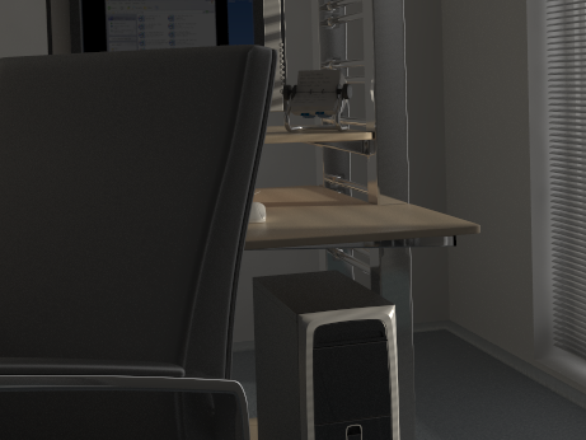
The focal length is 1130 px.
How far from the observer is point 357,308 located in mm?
2213

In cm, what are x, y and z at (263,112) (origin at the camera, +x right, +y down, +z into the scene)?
(-3, -12, 127)

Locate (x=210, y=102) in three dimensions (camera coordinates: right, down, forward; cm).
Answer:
(-9, -13, 127)

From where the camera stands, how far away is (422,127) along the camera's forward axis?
441cm

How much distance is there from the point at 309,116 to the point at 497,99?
1568 millimetres

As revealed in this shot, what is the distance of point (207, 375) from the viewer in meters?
1.21

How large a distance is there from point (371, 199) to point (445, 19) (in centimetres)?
205

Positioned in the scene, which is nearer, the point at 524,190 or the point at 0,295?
the point at 0,295

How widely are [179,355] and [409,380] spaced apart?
4.45 feet

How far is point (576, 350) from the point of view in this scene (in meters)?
3.60

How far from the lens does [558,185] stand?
11.8 feet

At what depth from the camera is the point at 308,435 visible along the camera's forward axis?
220 centimetres

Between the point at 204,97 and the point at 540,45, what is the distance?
2558 mm

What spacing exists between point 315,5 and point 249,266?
64.6 inches

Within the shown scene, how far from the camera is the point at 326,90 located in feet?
8.14

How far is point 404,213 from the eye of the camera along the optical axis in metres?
2.27

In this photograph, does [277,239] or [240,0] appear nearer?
[277,239]

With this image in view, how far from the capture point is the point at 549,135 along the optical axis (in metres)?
3.63

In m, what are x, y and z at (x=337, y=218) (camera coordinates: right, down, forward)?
(0.09, 0.00, 2.23)

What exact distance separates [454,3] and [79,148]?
10.00 ft

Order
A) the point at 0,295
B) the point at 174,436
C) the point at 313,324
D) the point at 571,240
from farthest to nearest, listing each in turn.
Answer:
1. the point at 571,240
2. the point at 313,324
3. the point at 0,295
4. the point at 174,436

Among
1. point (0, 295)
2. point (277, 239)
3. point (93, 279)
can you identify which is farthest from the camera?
point (277, 239)

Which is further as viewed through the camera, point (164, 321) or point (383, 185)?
point (383, 185)
